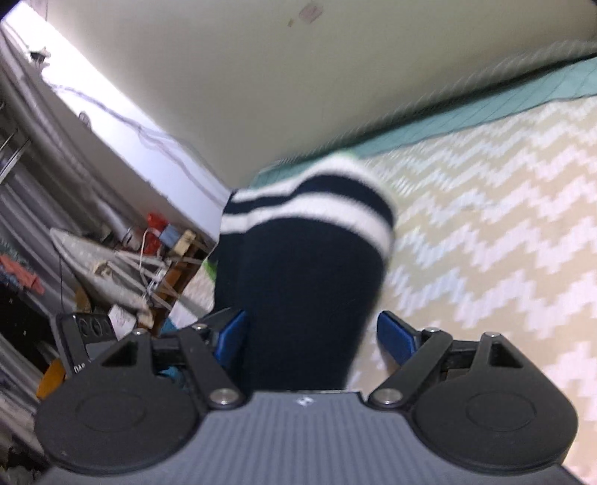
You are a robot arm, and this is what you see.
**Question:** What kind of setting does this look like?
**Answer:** A cluttered room indoors

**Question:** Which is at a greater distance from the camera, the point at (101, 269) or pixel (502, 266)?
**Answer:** the point at (101, 269)

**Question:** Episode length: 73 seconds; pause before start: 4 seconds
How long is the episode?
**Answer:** 73 seconds

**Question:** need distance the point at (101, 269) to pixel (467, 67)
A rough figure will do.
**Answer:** ~91 cm

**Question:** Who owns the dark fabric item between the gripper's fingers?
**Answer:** I can't tell from the photo who owns it.

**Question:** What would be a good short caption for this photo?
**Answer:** Gripper at a striped fabric item

